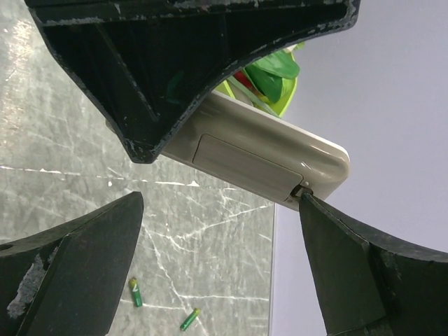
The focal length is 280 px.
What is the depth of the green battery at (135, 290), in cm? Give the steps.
Actual size ≈ 4.6 cm
Endpoints: (132, 278), (139, 307)
Size in the image = √((139 - 132)² + (307 - 278)²) = 30 px
Distance = focal length · actual size / size in the image = 280 · 4.6 / 30 = 42.9 cm
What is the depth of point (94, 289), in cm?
10.0
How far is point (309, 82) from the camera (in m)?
0.740
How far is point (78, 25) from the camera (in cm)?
9.3
